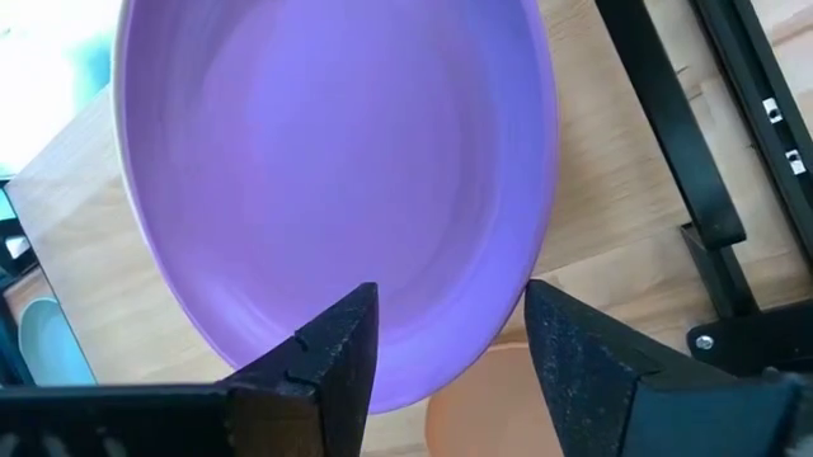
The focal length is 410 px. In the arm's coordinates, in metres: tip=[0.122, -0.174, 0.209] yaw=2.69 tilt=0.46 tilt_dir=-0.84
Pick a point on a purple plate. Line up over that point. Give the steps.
Purple plate: pixel (332, 179)
Going straight down, the gripper lands at: (495, 259)
Error right in the picture ~ -0.069 m
Error up in the picture ~ 0.027 m
Picture right, in the arm's axes = (cos(yaw), sin(yaw)) = (cos(2.69), sin(2.69)) = (-0.900, 0.436)
Picture up, in the arm's axes = (-sin(yaw), cos(yaw)) = (-0.436, -0.900)
Move = error right * picture right + error up * picture up = -0.069 * (-0.900, 0.436) + 0.027 * (-0.436, -0.900) = (0.050, -0.054) m
Goal = tip + move = (0.122, -0.174) + (0.050, -0.054) = (0.172, -0.228) m
Distance to move = sqrt(0.050**2 + (-0.054)**2) = 0.074 m
Lined up before moving (within 0.02 m)? 0.074 >= 0.02, so no
